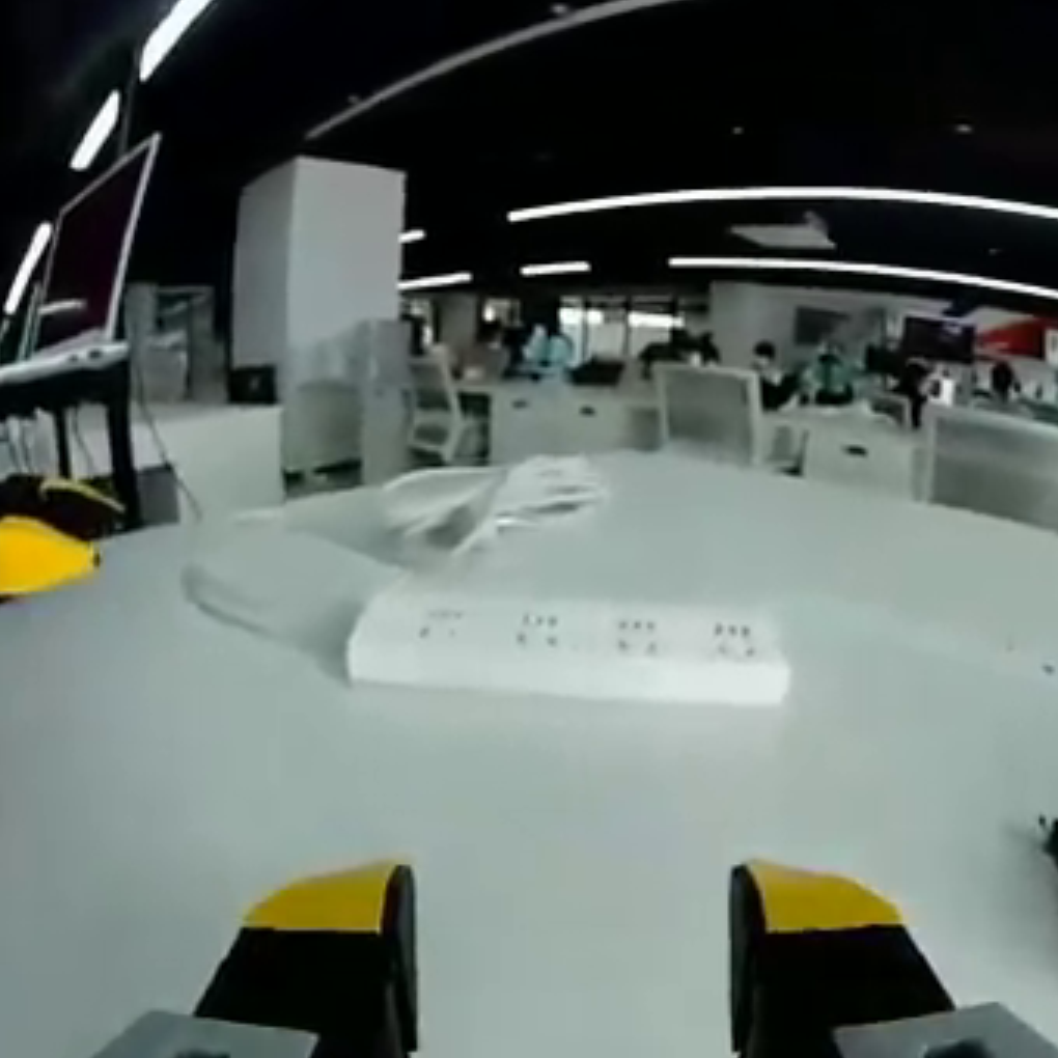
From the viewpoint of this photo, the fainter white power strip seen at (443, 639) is 29.3 cm away.
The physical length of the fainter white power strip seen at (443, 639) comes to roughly 19.8 cm.
